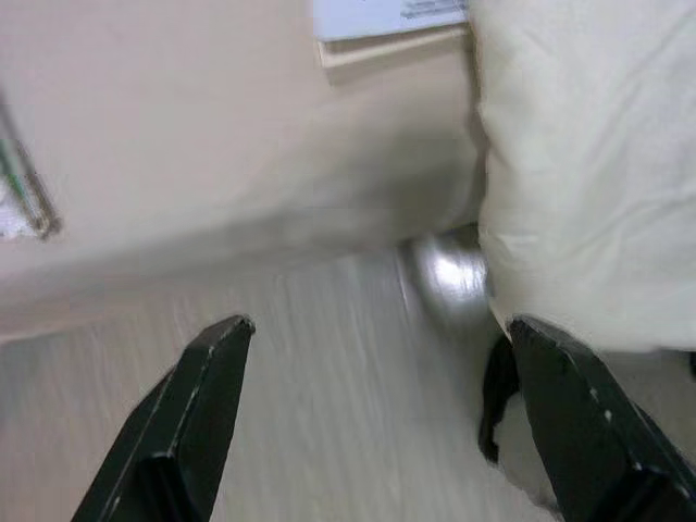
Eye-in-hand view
(1) Give me the range from the camera to pixel (204, 27). I need it in inches. Roughly is fine. Reply in plain English.
Solution: The depth is 9 in.
(2) I need to know which of pixel (346, 134) and pixel (185, 362) is farther from the camera. Reply in plain English.
Solution: Pixel (346, 134) is more distant.
(3) Quick sanity check: pixel (597, 469) more than 1.5 in out from the camera? (Y/N)
Solution: Y
(4) Tell me how far into the scene pixel (445, 408) sits, measured from the camera. I need it in inches. Roughly is fine. Reply in plain English.
Solution: About 26 in.
(5) How much further from the lens than pixel (87, 202) is pixel (183, 315), in inches? Roughly is fine. Reply in plain English.
Solution: Approximately 18 in.
